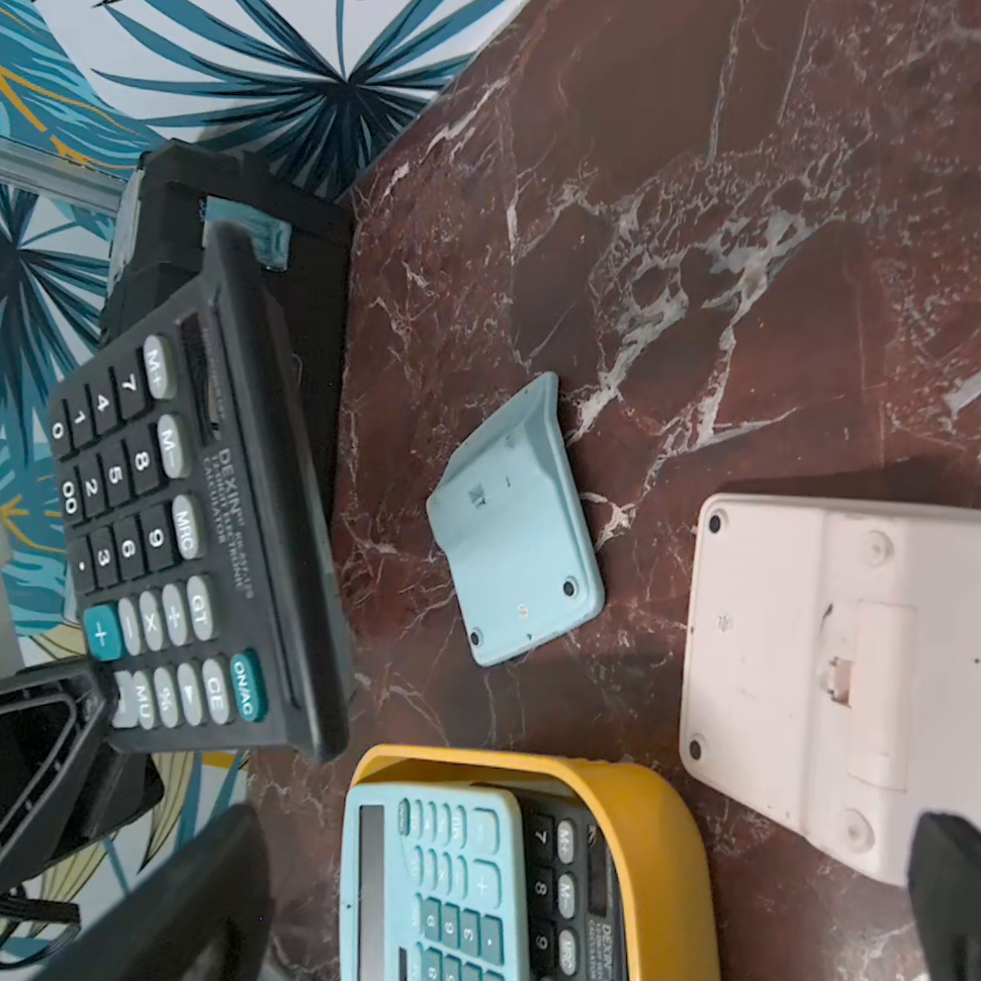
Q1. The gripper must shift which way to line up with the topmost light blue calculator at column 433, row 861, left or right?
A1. left

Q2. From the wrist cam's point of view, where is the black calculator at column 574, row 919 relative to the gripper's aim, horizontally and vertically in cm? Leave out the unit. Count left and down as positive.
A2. [+0.5, +23.0]

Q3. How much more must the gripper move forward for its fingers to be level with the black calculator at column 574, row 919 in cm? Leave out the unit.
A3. 13.2

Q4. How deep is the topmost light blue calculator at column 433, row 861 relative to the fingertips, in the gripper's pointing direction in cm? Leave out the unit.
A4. 17.2

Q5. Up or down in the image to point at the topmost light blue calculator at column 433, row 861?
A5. down

